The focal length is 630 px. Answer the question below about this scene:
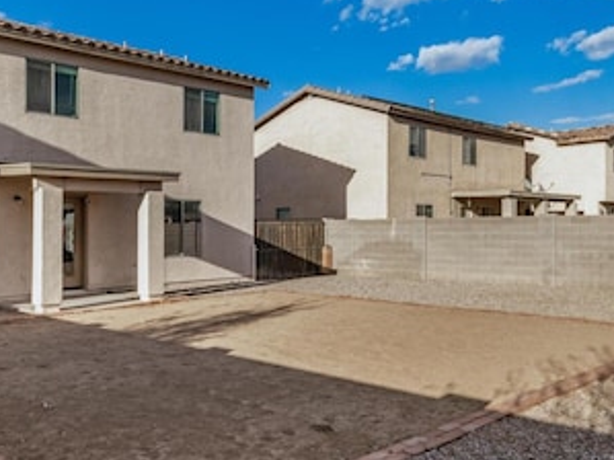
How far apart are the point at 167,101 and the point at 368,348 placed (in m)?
9.40

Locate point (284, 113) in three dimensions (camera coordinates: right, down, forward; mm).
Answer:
(-1001, -5078, 27033)

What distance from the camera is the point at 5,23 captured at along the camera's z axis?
41.8ft

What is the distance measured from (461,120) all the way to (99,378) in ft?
72.0

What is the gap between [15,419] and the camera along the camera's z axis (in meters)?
6.12

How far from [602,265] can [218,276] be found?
33.1 feet

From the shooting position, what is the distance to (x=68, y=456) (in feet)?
17.0

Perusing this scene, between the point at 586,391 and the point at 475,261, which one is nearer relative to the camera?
the point at 586,391

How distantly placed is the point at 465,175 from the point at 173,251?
1525cm

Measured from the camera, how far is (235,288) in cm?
1727

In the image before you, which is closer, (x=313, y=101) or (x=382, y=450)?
(x=382, y=450)

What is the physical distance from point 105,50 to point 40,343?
7711mm

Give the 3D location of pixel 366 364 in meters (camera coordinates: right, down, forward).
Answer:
(0.79, 1.78, 8.66)

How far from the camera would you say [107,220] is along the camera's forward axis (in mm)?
15142

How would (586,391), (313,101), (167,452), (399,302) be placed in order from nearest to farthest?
(167,452) → (586,391) → (399,302) → (313,101)

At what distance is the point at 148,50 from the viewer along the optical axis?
15543 millimetres

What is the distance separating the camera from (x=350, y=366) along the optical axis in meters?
8.54

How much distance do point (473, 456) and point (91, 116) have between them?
12.3m

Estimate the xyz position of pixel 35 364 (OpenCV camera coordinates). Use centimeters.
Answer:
(-362, 177, 845)

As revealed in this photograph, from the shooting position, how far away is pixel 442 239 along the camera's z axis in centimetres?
1935

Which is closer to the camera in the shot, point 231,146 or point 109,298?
point 109,298

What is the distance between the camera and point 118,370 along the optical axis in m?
8.15

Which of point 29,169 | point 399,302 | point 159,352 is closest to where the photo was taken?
point 159,352
